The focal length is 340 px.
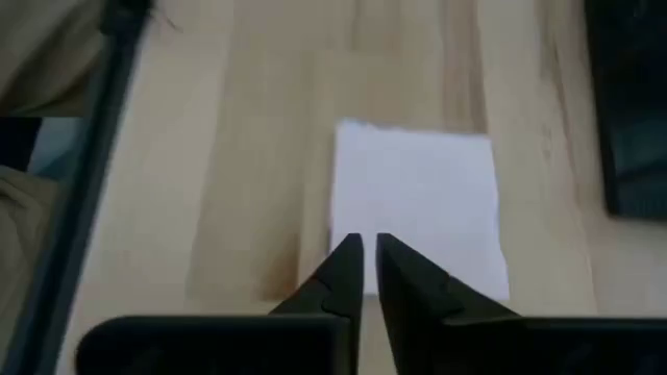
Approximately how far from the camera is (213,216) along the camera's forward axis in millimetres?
153

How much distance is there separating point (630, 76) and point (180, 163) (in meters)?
0.25

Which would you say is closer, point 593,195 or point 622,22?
point 593,195

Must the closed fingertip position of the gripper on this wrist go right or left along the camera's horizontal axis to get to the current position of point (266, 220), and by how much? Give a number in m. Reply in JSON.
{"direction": "left", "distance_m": 0.042}

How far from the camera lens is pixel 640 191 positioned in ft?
0.57

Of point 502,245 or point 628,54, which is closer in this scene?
point 502,245

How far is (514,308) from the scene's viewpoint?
6.14 inches

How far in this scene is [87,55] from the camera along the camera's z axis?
172 millimetres

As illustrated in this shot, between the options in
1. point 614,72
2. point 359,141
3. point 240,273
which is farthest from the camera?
point 614,72

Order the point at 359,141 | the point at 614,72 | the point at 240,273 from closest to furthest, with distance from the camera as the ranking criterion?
the point at 240,273 < the point at 359,141 < the point at 614,72

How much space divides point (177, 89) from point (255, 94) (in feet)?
0.13

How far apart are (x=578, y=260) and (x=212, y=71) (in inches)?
8.17

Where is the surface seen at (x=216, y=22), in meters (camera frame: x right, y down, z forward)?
(-0.064, -0.090, 0.180)

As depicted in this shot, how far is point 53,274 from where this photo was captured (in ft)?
0.46

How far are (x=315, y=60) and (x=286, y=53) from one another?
0.053ft

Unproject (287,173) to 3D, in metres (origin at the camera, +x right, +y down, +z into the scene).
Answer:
(-0.023, -0.007, 0.162)

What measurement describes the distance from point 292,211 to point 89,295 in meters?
0.09

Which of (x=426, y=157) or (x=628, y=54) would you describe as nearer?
(x=426, y=157)

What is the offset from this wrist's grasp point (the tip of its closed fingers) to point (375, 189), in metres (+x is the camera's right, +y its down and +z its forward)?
(0.009, -0.018, 0.055)

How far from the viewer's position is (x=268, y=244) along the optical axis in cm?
15.2

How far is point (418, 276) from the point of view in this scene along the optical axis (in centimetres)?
7.2

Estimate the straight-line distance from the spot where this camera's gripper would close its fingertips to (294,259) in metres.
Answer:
0.05

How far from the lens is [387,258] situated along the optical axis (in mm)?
85

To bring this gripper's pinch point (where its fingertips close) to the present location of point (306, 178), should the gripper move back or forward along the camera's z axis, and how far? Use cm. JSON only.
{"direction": "forward", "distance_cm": 5.3}

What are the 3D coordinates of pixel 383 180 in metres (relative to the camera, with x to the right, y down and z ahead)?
(0.024, -0.004, 0.166)

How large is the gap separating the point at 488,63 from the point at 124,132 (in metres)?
0.20

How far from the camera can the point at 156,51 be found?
0.17 m
